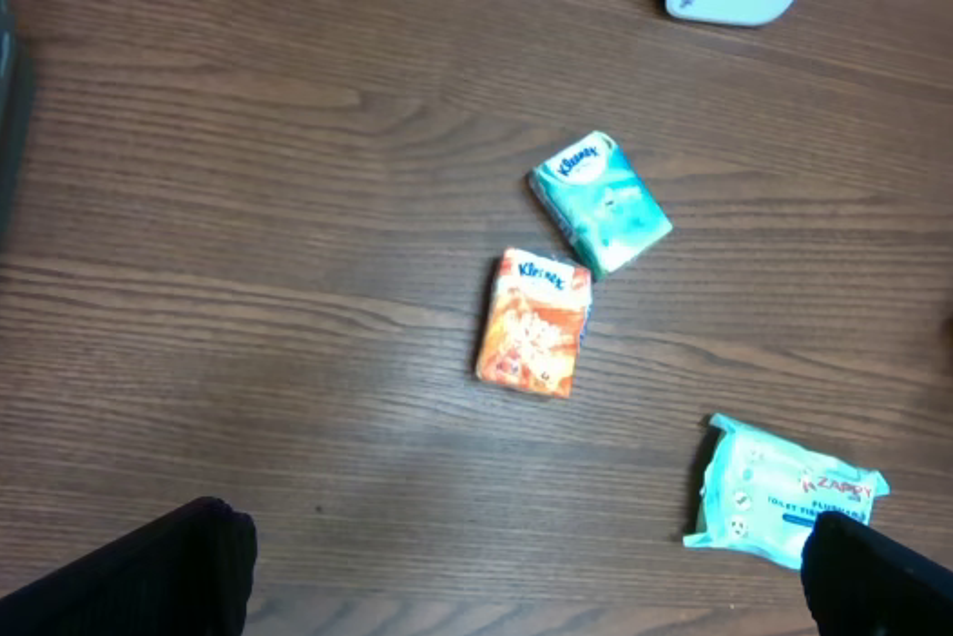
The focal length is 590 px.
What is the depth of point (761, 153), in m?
0.40
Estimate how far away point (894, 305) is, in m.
0.41
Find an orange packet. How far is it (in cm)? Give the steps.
Location: (540, 305)
Edges: (520, 388), (550, 259)
Size in pixels = √((550 - 520)² + (388 - 259)²) = 132 px
True size ≈ 7.2 cm
Distance from the camera = focal length × true size / size in pixels = 590 × 7.2 / 132 = 32.2 cm
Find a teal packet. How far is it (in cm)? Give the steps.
Location: (772, 482)
Edges: (775, 562), (801, 447)
Size in pixels = √((801 - 775)² + (562 - 447)²) = 118 px
True size ≈ 6.8 cm
Distance from the camera = focal length × true size / size in pixels = 590 × 6.8 / 118 = 34.0 cm
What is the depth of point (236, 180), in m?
0.32
